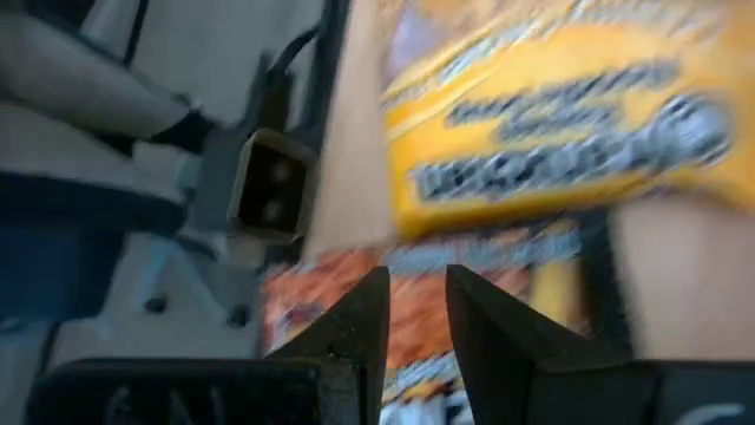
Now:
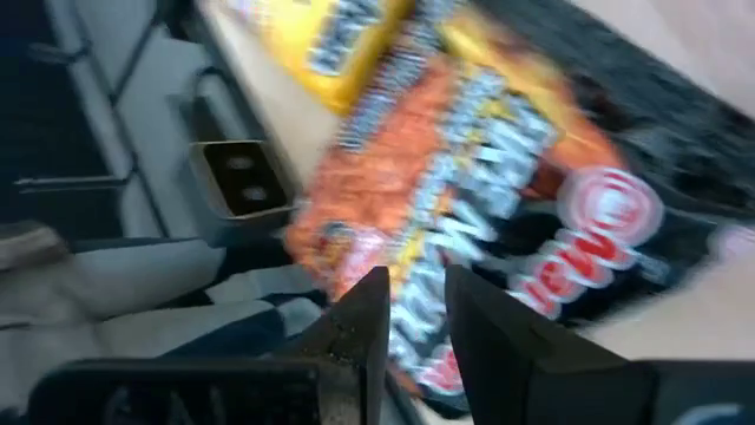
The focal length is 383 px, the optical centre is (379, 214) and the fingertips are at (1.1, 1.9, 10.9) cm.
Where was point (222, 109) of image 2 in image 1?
[299, 92]
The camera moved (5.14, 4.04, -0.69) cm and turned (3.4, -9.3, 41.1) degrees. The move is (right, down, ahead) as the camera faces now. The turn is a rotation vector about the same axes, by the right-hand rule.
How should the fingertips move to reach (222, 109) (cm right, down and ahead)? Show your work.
Same point in image 1: (299, 92)
Lens distortion: small
Corrected for the turn = (299, 92) rotated by (-3.4, 9.3, -41.1) degrees = (308, 176)
Parallax in x = 308 - 222 = 86 px
Pixels from centre = 308 - 379 = -71 px
Depth = (focal length * move right - pixels from centre * move ahead) / parallax = (383 * 5.14 - (-71) * (-0.69)) / 86 = (1968.62 - 48.99) / 86 = 1919.63 / 86 = 22.3 cm
Right of the camera = (x - centre x) * depth / focal length = (222 - 379) * 22.3 / 383 = -9.1 cm
Down from the camera = (y - centre y) * depth / focal length = (109 - 214) * 22.3 / 383 = -6.1 cm
From the fingertips = (right, down, depth) - fingertips = (-9.1, -6.1, 22.3) - (1.1, 1.9, 10.9) = (-10.2, -8.0, 11.4) cm
Between the fingers? no
